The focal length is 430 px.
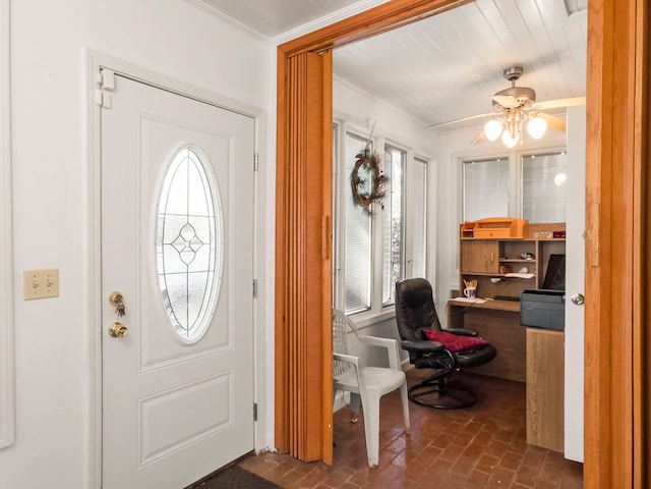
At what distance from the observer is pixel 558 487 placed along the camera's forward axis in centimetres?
235

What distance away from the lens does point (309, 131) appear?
2.53 meters

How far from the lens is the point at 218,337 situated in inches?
94.7

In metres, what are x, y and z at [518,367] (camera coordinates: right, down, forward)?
(1.89, 1.20, 4.18)

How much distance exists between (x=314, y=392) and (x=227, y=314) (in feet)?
2.29

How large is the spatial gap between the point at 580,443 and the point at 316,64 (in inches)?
108

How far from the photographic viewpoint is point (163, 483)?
2131 millimetres

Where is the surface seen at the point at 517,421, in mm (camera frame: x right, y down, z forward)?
(1438, 1324, 3209)

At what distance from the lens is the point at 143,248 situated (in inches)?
80.4

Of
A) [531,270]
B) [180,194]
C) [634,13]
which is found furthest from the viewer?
[531,270]

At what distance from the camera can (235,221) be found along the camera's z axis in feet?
8.17

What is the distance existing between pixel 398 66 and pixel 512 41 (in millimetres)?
784

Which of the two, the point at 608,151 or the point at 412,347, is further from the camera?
the point at 412,347

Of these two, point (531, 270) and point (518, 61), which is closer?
point (518, 61)

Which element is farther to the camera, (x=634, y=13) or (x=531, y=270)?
(x=531, y=270)

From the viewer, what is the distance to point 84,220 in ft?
5.94

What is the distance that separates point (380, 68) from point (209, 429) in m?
2.71

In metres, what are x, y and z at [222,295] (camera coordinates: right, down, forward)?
(-0.58, 0.29, 2.42)

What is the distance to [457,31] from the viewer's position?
2639 mm

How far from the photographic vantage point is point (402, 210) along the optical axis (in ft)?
14.7

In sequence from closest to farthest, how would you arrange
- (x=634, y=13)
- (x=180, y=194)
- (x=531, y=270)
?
(x=634, y=13) → (x=180, y=194) → (x=531, y=270)

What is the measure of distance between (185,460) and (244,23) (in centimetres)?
243

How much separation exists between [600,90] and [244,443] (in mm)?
2510
